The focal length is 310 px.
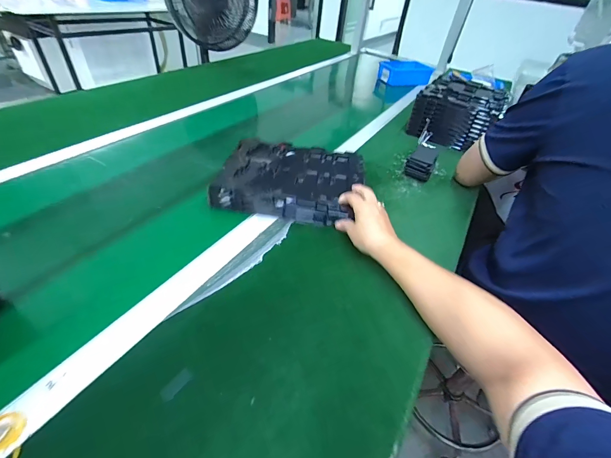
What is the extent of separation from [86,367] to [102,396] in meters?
0.04

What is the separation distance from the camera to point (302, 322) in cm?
39.8

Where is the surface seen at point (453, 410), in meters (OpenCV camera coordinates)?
(0.465, 0.574, 0.963)

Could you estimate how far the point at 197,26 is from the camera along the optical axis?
116.0 centimetres

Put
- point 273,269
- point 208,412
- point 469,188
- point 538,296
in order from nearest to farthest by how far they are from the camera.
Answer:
1. point 208,412
2. point 273,269
3. point 538,296
4. point 469,188

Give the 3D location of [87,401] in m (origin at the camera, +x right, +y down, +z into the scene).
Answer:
(-0.220, 0.174, 0.307)

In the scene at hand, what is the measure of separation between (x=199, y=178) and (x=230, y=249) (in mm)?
190

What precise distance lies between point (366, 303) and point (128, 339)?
11.93 inches

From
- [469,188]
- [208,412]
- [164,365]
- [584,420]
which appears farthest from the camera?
[469,188]

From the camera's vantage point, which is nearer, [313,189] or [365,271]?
[365,271]

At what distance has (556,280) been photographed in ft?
1.58

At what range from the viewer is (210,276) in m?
0.45

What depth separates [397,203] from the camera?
621mm

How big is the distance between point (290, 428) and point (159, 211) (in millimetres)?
405

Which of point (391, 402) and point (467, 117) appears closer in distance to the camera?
point (391, 402)

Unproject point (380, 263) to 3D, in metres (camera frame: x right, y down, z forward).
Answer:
(0.112, 0.051, 0.453)

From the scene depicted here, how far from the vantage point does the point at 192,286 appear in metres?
0.43

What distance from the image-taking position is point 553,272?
1.556ft

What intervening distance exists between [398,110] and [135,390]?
0.97 metres

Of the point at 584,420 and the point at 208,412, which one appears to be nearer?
the point at 584,420

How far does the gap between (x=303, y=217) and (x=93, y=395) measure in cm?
36.1

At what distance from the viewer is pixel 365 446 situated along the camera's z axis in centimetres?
30.0

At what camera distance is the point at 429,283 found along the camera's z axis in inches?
16.00
